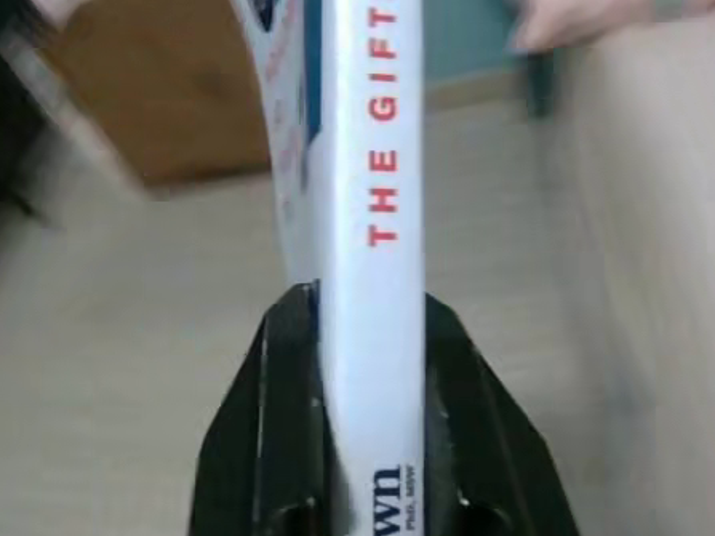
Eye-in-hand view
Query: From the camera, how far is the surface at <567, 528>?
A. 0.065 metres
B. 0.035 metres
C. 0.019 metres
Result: A
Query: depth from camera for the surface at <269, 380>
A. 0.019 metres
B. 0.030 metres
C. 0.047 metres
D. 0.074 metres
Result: D
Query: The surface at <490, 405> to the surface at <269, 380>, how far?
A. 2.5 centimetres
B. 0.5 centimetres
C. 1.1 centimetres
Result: A
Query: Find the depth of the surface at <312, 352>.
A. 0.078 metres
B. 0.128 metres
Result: A
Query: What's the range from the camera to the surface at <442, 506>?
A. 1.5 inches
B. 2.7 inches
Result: B
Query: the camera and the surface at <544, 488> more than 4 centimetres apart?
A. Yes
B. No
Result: A
